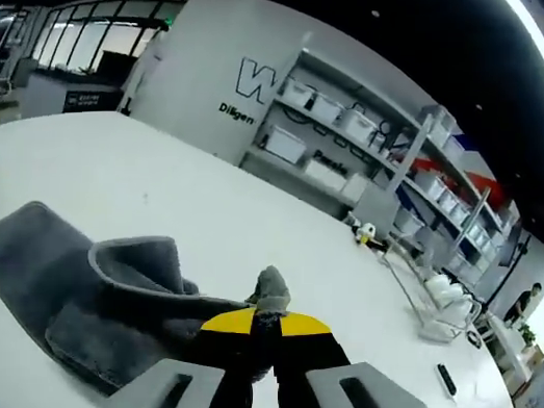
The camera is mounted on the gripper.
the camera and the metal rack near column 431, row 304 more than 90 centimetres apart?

No.

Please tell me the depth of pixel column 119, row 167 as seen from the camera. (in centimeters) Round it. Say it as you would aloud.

Forty-nine centimetres.

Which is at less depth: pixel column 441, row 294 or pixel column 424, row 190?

Pixel column 441, row 294.

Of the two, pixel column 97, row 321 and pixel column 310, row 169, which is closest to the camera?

Pixel column 97, row 321.

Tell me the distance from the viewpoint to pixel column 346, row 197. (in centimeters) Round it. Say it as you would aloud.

Two hundred fourteen centimetres.

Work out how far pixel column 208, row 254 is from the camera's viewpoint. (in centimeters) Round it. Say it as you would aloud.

Thirty-nine centimetres.

